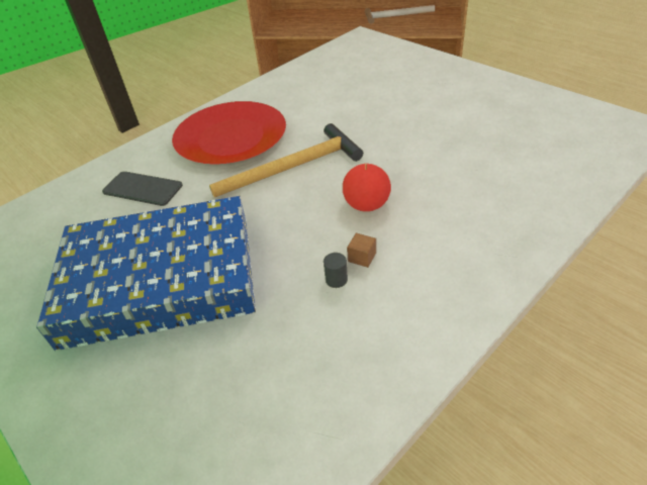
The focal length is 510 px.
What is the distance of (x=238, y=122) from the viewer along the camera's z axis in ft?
3.60

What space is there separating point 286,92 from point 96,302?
0.69 metres

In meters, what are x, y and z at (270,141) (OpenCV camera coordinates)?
(-0.105, -0.199, 1.016)

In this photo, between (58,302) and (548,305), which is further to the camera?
(548,305)

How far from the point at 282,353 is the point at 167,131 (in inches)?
25.06

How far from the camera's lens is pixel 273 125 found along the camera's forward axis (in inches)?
41.85

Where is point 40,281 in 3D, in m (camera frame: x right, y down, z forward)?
(-0.446, 0.061, 0.808)

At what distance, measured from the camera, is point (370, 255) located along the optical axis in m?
0.77

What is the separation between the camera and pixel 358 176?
0.82 m

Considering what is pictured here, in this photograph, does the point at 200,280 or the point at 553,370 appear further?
the point at 553,370

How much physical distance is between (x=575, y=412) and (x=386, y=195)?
1.06 metres

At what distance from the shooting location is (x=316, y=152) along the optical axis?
3.179 ft

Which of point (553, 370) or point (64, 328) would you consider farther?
point (553, 370)

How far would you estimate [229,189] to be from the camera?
0.92m

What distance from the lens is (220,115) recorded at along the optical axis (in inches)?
43.85

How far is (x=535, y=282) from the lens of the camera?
0.73 m

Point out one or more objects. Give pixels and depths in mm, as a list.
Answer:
- box (149,274): 723 mm
- phone (143,188): 949 mm
- hammer (291,161): 953 mm
- cylinder (336,270): 724 mm

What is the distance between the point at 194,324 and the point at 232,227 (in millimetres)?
156
